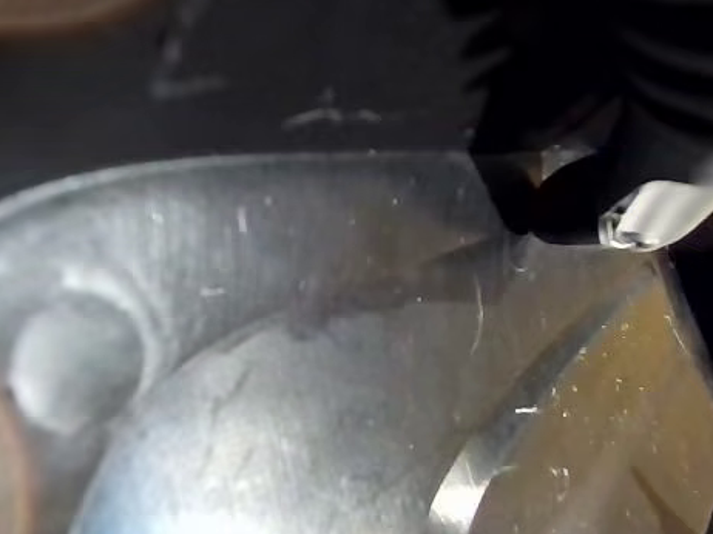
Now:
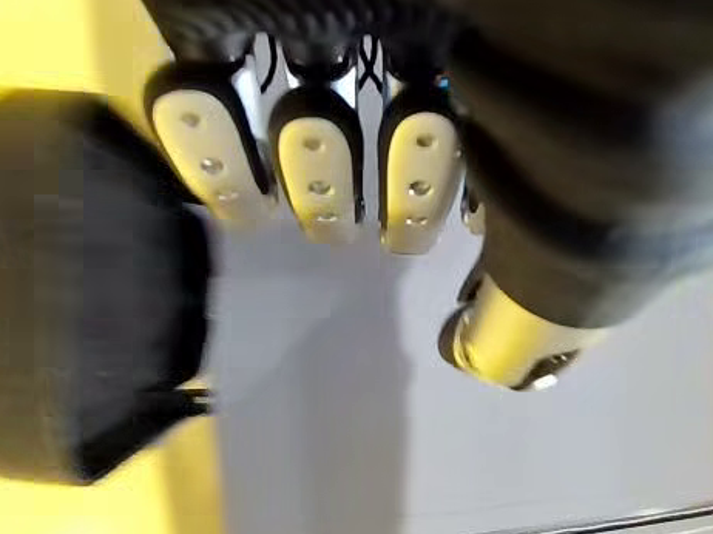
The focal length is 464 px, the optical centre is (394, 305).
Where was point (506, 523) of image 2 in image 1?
out of view
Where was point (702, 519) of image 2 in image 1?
out of view
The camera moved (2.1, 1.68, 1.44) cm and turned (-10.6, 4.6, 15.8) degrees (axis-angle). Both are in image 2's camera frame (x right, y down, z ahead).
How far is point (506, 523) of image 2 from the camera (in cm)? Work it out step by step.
In image 1: out of view, so can't triangulate
Estimated depth ≈ 90.2 cm
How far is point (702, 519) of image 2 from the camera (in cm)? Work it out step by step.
In image 1: out of view, so can't triangulate
Estimated depth ≈ 104.2 cm
